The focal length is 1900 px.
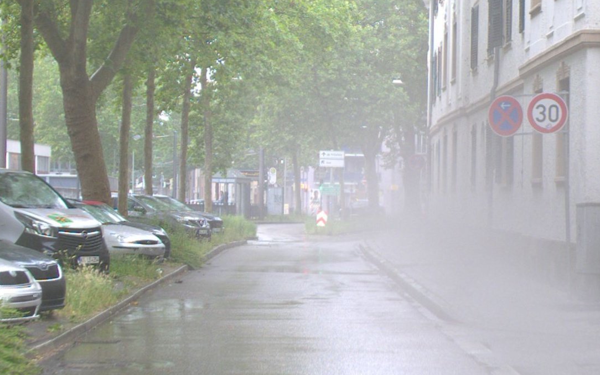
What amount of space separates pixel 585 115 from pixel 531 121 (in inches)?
30.8

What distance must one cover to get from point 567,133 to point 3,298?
12.5 m

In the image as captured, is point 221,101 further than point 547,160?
Yes

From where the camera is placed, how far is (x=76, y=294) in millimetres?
22344

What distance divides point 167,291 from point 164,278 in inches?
72.3

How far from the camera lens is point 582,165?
3004 centimetres

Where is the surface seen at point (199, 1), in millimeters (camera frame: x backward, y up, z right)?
(-47248, 4577, -2488)

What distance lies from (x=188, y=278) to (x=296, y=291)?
934 cm

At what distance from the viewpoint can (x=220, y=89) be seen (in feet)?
238

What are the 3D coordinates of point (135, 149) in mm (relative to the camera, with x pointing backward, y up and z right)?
(-53530, 1069, -4617)

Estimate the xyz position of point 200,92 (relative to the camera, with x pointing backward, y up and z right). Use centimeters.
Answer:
(-7019, 349, -368)

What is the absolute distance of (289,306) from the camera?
27351 mm

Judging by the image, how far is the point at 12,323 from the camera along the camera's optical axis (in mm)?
16030

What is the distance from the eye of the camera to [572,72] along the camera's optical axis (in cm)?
3038

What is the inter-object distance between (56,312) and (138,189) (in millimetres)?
33693

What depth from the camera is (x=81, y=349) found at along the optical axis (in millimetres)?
19822

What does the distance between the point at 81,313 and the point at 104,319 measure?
11.7 inches

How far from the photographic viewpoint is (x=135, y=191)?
175 feet

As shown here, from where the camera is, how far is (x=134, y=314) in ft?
85.5
